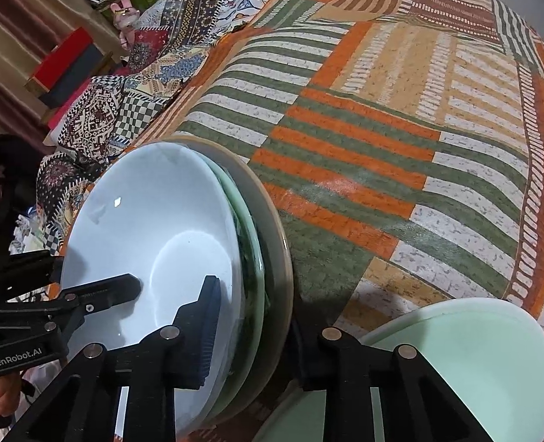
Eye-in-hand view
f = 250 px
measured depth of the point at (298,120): 188 millimeters
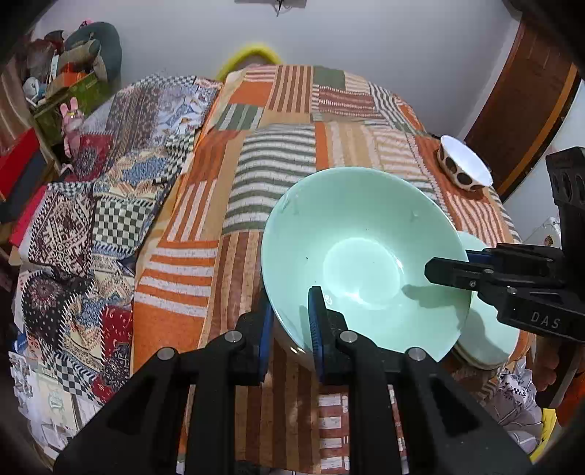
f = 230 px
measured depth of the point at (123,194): 385 millimeters
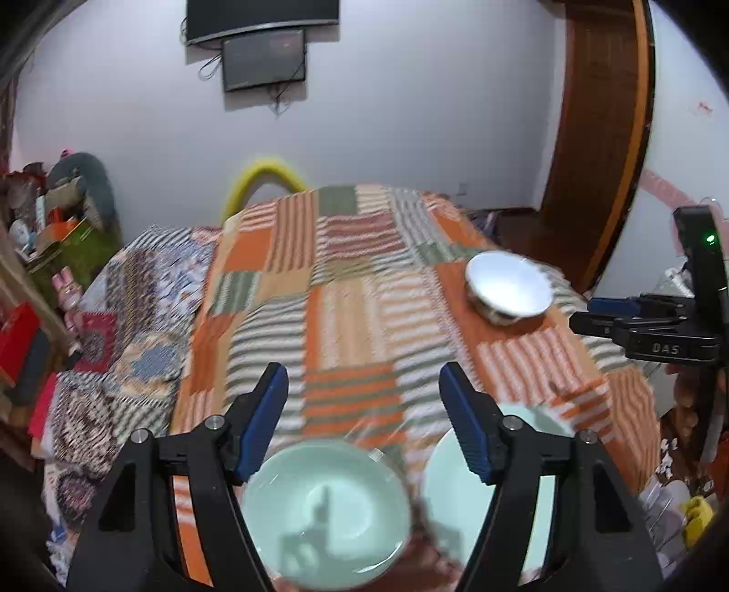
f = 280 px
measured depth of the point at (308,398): 324 millimeters
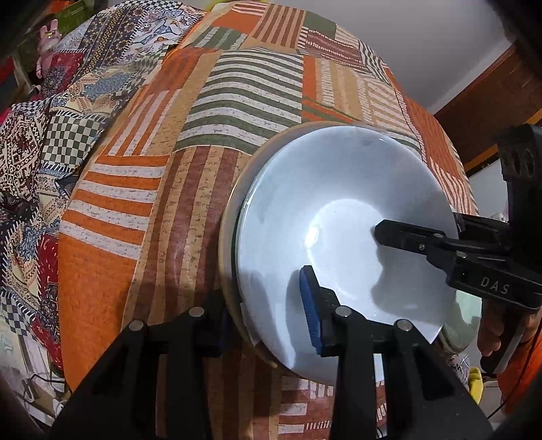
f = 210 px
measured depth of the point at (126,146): 175 millimeters
